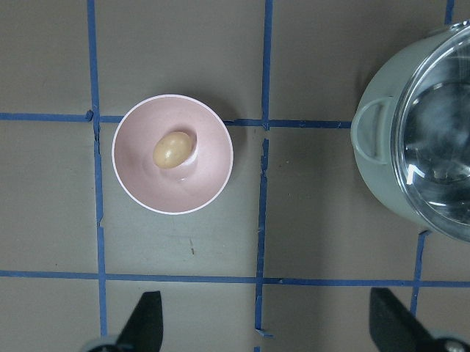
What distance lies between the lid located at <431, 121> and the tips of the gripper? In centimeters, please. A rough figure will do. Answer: 38
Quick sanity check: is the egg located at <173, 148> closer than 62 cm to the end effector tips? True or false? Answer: true
